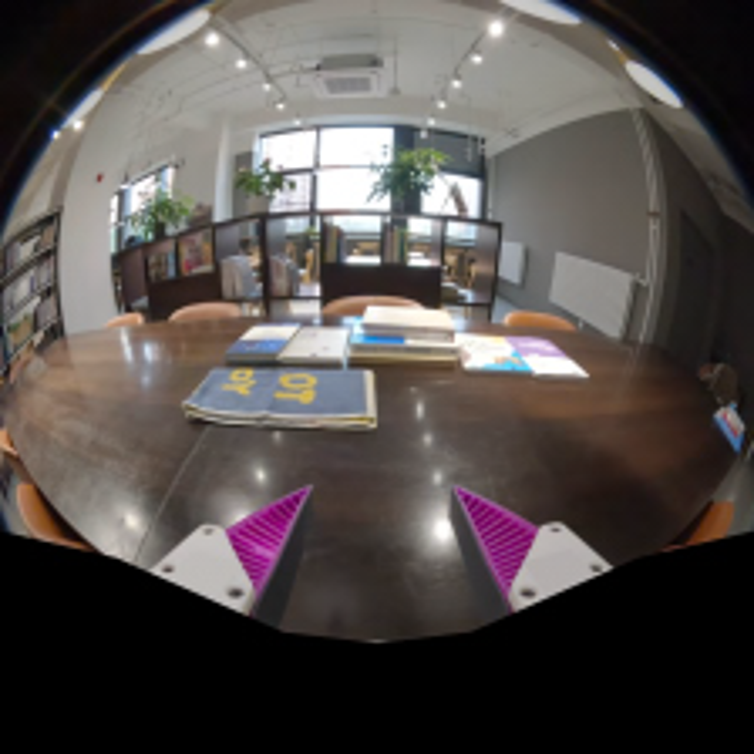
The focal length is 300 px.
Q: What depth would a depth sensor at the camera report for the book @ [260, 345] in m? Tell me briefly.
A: About 0.702 metres from the camera.
